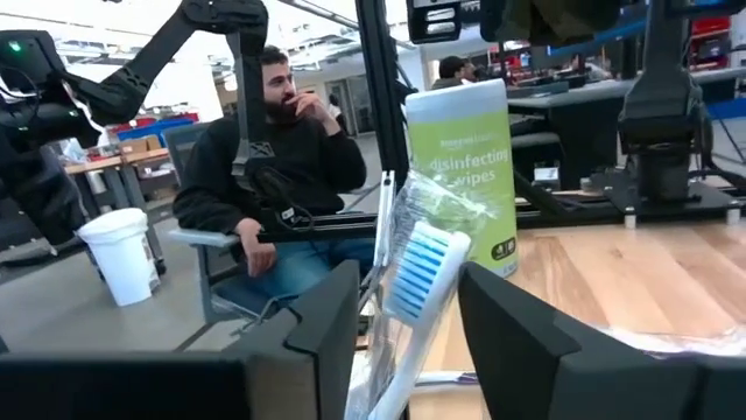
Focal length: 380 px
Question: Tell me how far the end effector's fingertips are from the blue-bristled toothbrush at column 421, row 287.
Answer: 5 millimetres

